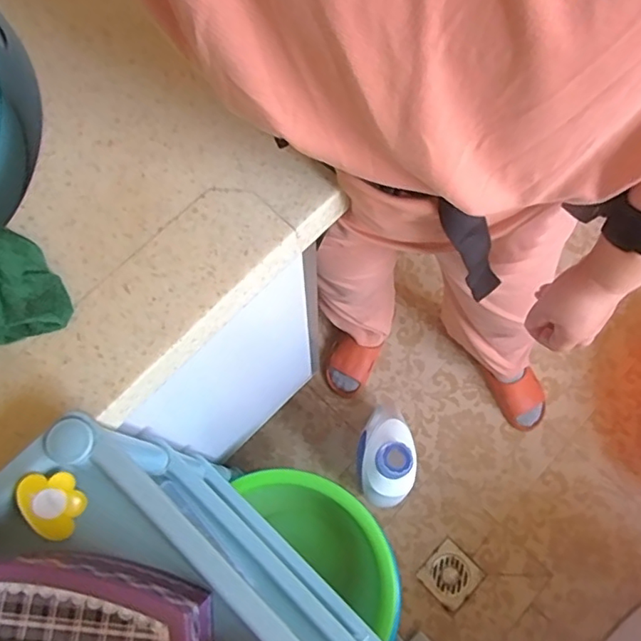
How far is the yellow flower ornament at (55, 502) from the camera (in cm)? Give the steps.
Opposite edges: (14, 501), (87, 501)
True size ≈ 4.7 cm
Size in pixels = 87 - 14 = 73 px
Focal length ≈ 550 px
Distance from the camera = focal length × true size / size in pixels = 550 × 4.7 / 73 = 35.4 cm
